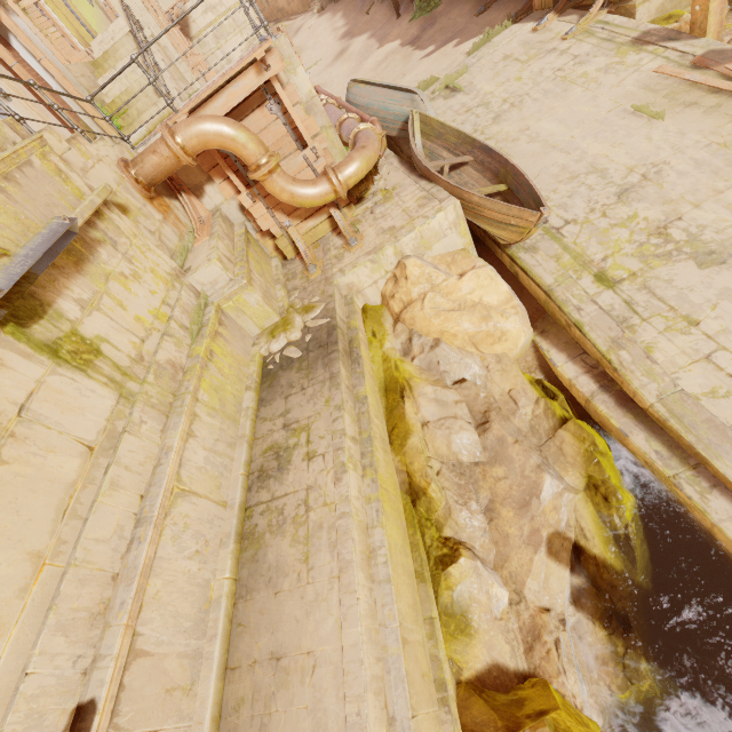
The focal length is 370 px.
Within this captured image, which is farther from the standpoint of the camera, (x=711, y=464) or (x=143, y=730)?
(x=711, y=464)

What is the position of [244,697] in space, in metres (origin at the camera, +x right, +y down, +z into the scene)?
(-1.18, 3.21, 3.54)

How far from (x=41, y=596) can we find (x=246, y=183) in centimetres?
750

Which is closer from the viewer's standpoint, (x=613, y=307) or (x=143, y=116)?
(x=613, y=307)

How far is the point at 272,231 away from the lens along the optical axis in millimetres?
8258

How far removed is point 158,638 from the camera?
3.47 metres

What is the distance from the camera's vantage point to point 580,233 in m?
6.90

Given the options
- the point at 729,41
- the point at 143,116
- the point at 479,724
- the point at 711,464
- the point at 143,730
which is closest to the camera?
the point at 143,730

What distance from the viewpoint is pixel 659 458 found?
516 centimetres

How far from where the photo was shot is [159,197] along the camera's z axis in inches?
279

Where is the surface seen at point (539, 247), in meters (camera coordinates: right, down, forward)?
(3.36, -2.30, 7.10)

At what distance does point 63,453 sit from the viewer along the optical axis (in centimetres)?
358

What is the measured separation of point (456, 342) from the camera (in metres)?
6.81

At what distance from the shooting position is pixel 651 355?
5.53m

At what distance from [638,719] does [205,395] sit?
22.5 ft

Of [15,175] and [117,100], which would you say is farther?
[117,100]

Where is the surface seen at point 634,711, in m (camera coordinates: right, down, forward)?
(3.25, 4.19, 4.43)

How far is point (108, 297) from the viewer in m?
4.76

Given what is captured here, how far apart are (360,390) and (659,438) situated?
173 inches

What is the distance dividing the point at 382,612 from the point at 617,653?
129 inches

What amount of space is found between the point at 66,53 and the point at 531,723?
3046cm

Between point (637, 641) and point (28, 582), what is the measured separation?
659 centimetres

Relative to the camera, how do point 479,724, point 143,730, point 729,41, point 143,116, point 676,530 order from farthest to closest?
1. point 143,116
2. point 729,41
3. point 676,530
4. point 479,724
5. point 143,730
